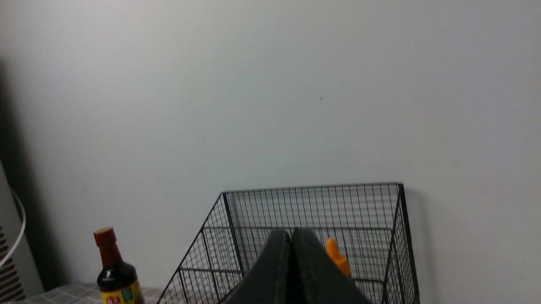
[request] Is the separation between pixel (396, 166) and the camera under 10 in?
A. Yes B. No
[reply] B.
[request] Is the separation between pixel (83, 110) and the camera under 20 in?
A. Yes B. No
[reply] B.
[request] Is the separation between the pale wall at (271, 84) and the camera under 56 in?
A. Yes B. No
[reply] A.
[request] Is the separation between pixel (83, 97) and the camera under 64 in?
A. No B. Yes
[reply] B.
[request] Is the separation between pixel (24, 120) and the camera under 60 in?
A. Yes B. No
[reply] A.
[request] Is the separation between pixel (31, 40) and the camera under 16 in?
A. Yes B. No
[reply] B.
